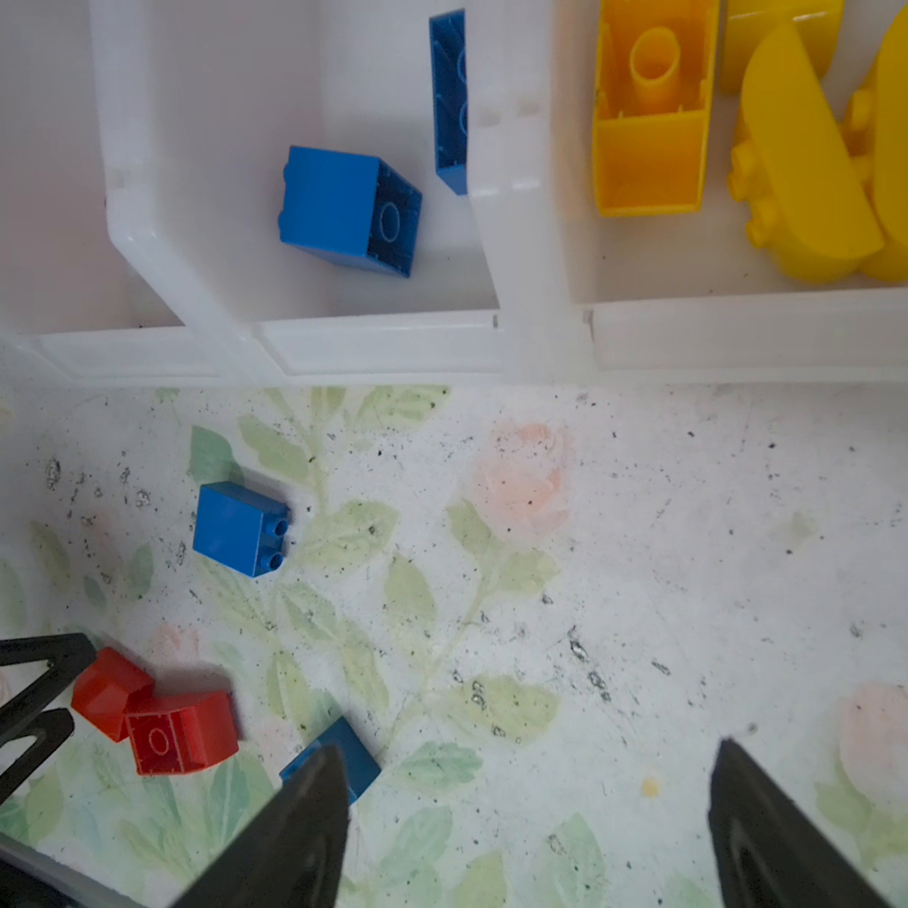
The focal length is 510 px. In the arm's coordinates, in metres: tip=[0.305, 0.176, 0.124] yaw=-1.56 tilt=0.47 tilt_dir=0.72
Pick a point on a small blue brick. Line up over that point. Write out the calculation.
Small blue brick: pixel (241, 524)
Going straight down, the gripper lands at: (623, 570)
Error right in the picture ≈ -0.177 m
Error up in the picture ≈ 0.009 m
Picture right, in the arm's axes = (cos(yaw), sin(yaw)) = (cos(-1.56), sin(-1.56)) = (0.011, -1.000)
Picture up, in the arm's axes = (-sin(yaw), cos(yaw)) = (1.000, 0.011)
Move = error right × picture right + error up × picture up = -0.177 × (0.011, -1.000) + 0.009 × (1.000, 0.011) = (0.007, 0.177) m
Goal = tip + move = (0.305, 0.176) + (0.007, 0.177) = (0.312, 0.353) m
Distance to move = √(0.007² + 0.177²) = 0.177 m
Lined up before moving (within 0.02 m)? 0.177 ≥ 0.02, so no
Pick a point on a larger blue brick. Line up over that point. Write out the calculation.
Larger blue brick: pixel (352, 206)
Going straight down, the gripper lands at: (623, 570)
Error right in the picture ≈ -0.095 m
Error up in the picture ≈ 0.129 m
Picture right, in the arm's axes = (cos(yaw), sin(yaw)) = (cos(-1.56), sin(-1.56)) = (0.011, -1.000)
Picture up, in the arm's axes = (-sin(yaw), cos(yaw)) = (1.000, 0.011)
Move = error right × picture right + error up × picture up = -0.095 × (0.011, -1.000) + 0.129 × (1.000, 0.011) = (0.128, 0.096) m
Goal = tip + move = (0.305, 0.176) + (0.128, 0.096) = (0.433, 0.272) m
Distance to move = √(0.128² + 0.096²) = 0.160 m
Lined up before moving (within 0.02 m)? 0.160 ≥ 0.02, so no
